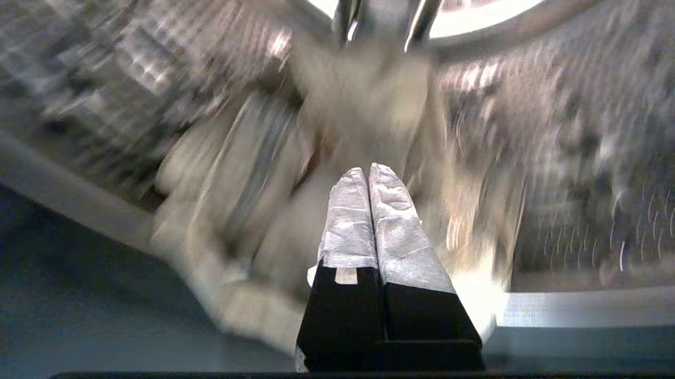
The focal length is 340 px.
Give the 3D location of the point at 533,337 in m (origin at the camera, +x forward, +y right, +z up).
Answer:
(0.227, 0.130, -0.099)

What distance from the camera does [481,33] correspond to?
1.606 feet

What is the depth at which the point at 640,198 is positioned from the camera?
0.823 ft

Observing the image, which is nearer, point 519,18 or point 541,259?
point 541,259

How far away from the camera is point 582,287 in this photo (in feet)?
0.757

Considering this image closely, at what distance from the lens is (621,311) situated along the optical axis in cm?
21.1

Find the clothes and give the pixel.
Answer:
(253,173)

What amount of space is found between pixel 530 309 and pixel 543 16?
1.289 feet

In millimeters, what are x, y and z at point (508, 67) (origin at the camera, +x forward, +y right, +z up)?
(451, 223, 160)

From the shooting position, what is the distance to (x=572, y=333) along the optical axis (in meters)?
0.217

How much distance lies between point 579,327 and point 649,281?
51 mm

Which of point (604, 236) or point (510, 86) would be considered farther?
point (510, 86)

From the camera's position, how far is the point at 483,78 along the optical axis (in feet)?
1.517

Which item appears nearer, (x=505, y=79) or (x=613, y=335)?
(x=613, y=335)

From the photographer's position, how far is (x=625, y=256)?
23.2cm

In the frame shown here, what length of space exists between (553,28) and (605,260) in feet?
1.101

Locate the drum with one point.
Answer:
[553, 157]

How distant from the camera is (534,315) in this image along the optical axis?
0.233 meters

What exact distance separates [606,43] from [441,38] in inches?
8.32
